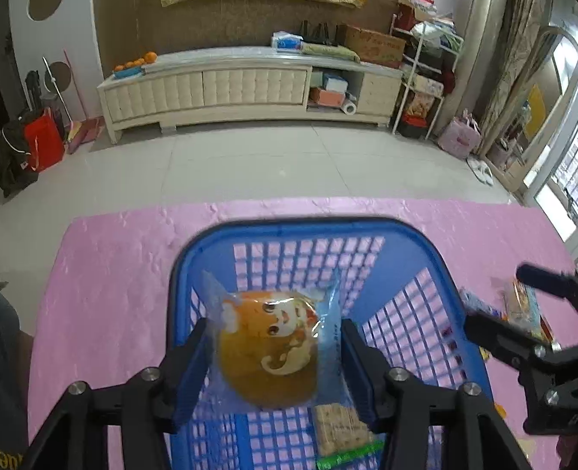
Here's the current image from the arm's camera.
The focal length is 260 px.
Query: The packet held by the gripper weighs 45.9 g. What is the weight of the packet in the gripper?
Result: The packet in the gripper weighs 45.9 g.
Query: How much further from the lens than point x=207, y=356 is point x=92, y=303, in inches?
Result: approximately 5.6 inches
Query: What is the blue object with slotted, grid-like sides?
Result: It is a plastic basket.
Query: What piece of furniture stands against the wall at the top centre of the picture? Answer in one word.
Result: Cabinet
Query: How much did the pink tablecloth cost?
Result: I can't tell the tablecloth's price from the photo.
